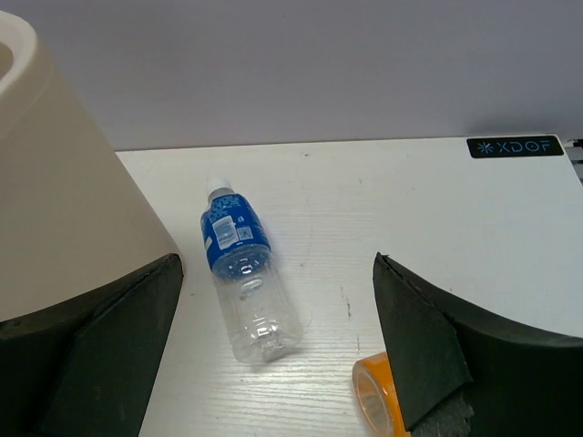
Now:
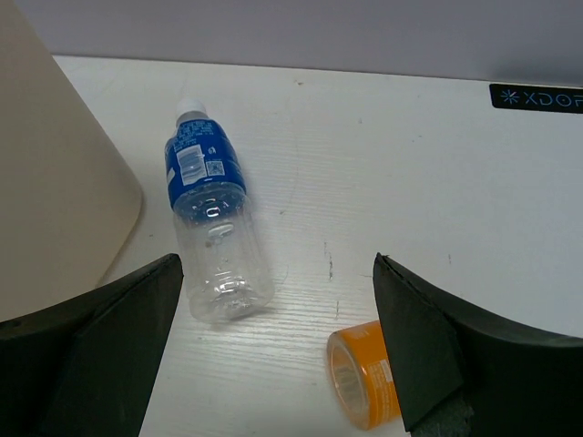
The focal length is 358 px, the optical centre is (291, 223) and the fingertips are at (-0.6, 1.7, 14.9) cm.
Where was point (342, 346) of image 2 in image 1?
[365, 372]
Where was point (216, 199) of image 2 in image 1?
[248, 259]
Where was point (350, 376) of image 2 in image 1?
[375, 402]
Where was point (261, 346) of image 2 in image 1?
[296, 383]
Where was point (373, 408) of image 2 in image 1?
[397, 423]
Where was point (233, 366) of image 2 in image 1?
[273, 403]
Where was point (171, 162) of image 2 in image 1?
[208, 231]
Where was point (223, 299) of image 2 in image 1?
[260, 342]
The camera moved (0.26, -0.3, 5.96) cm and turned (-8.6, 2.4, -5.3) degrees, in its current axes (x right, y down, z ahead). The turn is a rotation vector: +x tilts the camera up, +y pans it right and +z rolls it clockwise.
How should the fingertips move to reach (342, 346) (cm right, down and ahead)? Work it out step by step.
In image 1: (365, 372)
Lens distortion: small
Corrected for the turn = (365, 372) rotated by (8.6, -2.4, 5.3) degrees = (335, 317)
Parallax in y = 317 − 346 = -29 px
Pixels from centre = 317 − 223 = 94 px
Depth = (focal length × move down − pixels from centre × move ahead) ÷ parallax = (358 × (-0.3) − 94 × 5.96) ÷ (-29) = (-107.4 − 560.24) ÷ (-29) = -667.64 ÷ (-29) = 23.0 cm
Right of the camera = (x − centre x) × depth ÷ focal length = (342 − 291) × 23.0 ÷ 358 = 3.3 cm
Down from the camera = (y − centre y) × depth ÷ focal length = (346 − 223) × 23.0 ÷ 358 = 7.9 cm
From the fingertips = (right, down, depth) − fingertips = (3.3, 7.9, 23.0) − (-0.6, 1.7, 14.9) = (3.9, 6.2, 8.1) cm
Between the fingers? no
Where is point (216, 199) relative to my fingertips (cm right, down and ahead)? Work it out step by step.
In image 1: (248, 259)
Lens distortion: small
Corrected for the turn = (248, 259) rotated by (8.6, -2.4, 5.3) degrees = (232, 200)
Parallax in x = 232 − 216 = 16 px
Pixels from centre = 232 − 291 = -59 px
Depth = (focal length × move right − pixels from centre × move ahead) ÷ parallax = (358 × 0.26 − (-59) × 5.96) ÷ 16 = (93.08 − (-351.64)) ÷ 16 = 444.72 ÷ 16 = 27.8 cm
Right of the camera = (x − centre x) × depth ÷ focal length = (216 − 291) × 27.8 ÷ 358 = -5.8 cm
Down from the camera = (y − centre y) × depth ÷ focal length = (199 − 223) × 27.8 ÷ 358 = -1.9 cm
From the fingertips = (right, down, depth) − fingertips = (-5.8, -1.9, 27.8) − (-0.6, 1.7, 14.9) = (-5.2, -3.6, 12.9) cm
Between the fingers? no
